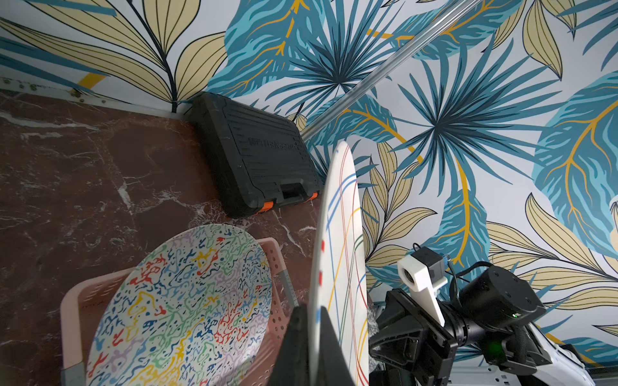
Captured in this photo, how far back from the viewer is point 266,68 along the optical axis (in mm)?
531

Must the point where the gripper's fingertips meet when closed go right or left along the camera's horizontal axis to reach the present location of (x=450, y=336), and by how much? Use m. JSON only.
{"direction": "right", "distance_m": 0.173}

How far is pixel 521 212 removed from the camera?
2.040 feet

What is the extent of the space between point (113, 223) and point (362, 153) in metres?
0.747

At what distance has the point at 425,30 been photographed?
0.696 metres

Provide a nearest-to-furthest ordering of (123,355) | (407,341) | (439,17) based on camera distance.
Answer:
(123,355) → (407,341) → (439,17)

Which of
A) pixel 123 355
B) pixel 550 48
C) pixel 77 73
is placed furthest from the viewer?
pixel 550 48

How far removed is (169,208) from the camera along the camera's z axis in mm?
389

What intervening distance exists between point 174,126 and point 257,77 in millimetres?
224

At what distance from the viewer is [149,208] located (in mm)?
363

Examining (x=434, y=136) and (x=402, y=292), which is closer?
(x=402, y=292)

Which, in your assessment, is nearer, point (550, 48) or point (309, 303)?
point (309, 303)

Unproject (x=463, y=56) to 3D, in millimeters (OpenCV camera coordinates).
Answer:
(473, -388, 661)

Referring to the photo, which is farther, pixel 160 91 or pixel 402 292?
pixel 160 91

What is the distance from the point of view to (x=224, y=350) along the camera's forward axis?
0.337m

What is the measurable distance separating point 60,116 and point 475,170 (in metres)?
0.949

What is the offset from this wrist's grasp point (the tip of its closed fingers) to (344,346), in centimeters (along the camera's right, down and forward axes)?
(2.1, 3.4, 3.1)

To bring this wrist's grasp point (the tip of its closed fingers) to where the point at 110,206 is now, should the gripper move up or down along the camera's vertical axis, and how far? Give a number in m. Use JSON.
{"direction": "up", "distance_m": 0.030}

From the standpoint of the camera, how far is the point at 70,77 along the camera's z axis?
1.133 feet

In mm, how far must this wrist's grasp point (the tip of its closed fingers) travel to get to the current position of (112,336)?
258

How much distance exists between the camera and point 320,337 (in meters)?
0.072

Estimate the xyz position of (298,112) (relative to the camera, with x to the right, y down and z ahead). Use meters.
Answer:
(-0.035, -0.272, 0.793)

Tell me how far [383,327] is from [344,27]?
23.97 inches

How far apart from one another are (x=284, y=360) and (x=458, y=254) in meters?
0.828

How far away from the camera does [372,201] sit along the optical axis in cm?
83.9

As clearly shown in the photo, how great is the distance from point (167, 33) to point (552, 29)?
35.55 inches

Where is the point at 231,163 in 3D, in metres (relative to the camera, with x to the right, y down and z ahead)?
(-0.161, -0.056, 0.455)
